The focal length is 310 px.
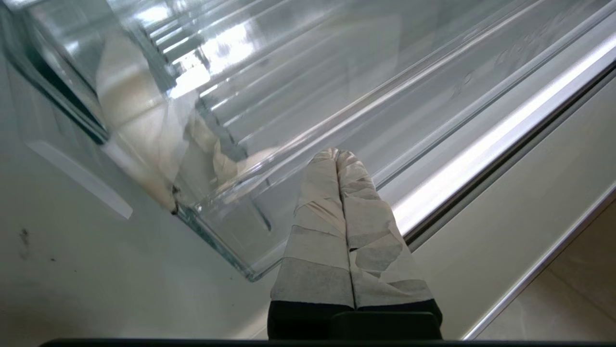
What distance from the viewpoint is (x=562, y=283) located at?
90.4 cm

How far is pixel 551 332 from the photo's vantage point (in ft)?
2.767

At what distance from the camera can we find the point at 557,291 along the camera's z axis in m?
0.895

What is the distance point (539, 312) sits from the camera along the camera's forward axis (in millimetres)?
873

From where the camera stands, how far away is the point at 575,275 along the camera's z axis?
911mm
